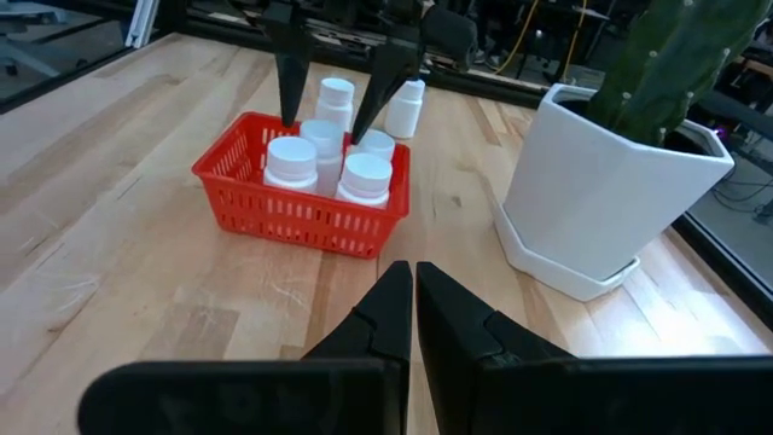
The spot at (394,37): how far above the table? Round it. ~15 centimetres
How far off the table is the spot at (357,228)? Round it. ~4 centimetres
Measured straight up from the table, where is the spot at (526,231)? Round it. ~3 centimetres
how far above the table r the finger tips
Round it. ~14 centimetres
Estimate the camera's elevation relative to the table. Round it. ~22 centimetres
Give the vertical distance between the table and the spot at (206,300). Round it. ~0 centimetres
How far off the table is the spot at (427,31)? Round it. ~16 centimetres
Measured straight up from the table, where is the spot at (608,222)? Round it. ~8 centimetres
